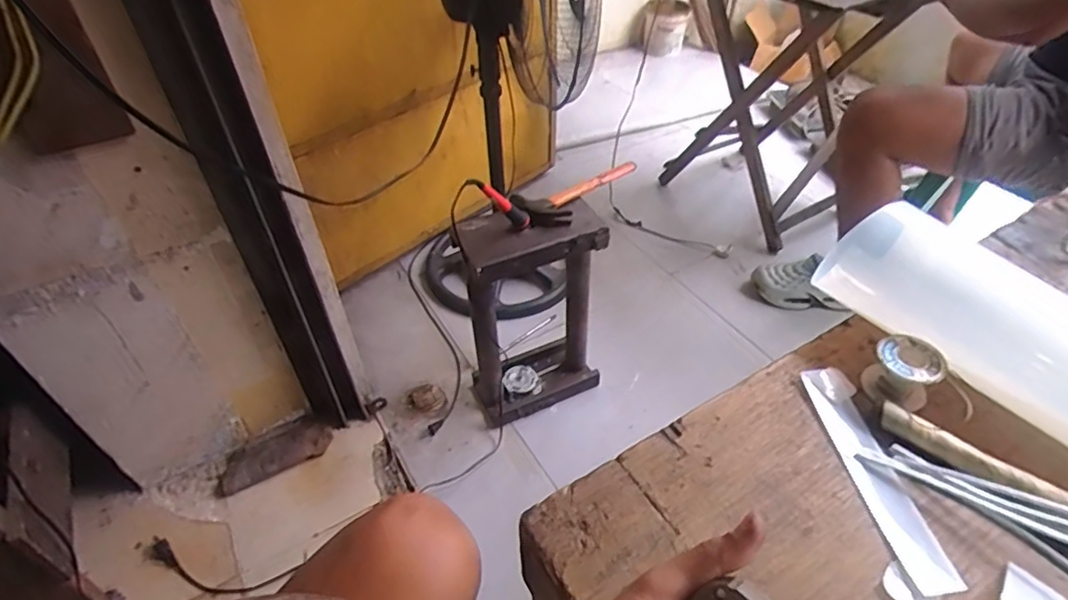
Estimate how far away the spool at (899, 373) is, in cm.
48.3
